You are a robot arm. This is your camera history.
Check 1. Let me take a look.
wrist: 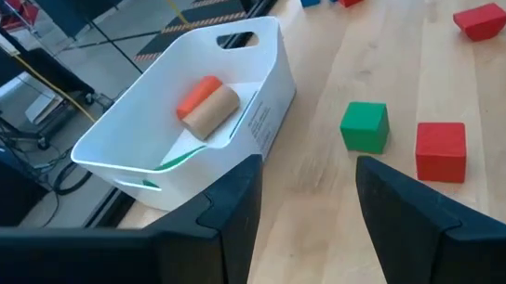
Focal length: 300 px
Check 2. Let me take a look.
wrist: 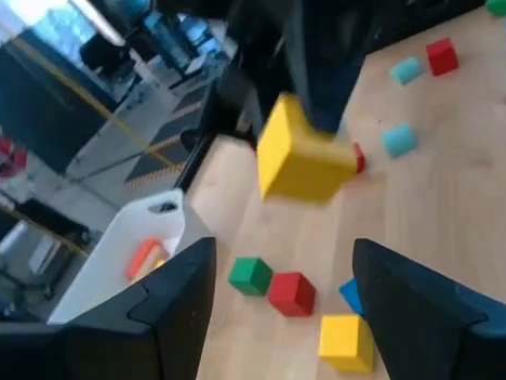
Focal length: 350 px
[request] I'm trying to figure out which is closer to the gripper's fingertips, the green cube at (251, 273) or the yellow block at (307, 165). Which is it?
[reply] the yellow block
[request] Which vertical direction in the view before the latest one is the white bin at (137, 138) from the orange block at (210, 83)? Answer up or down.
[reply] down
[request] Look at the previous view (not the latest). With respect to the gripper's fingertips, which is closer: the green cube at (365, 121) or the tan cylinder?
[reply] the green cube
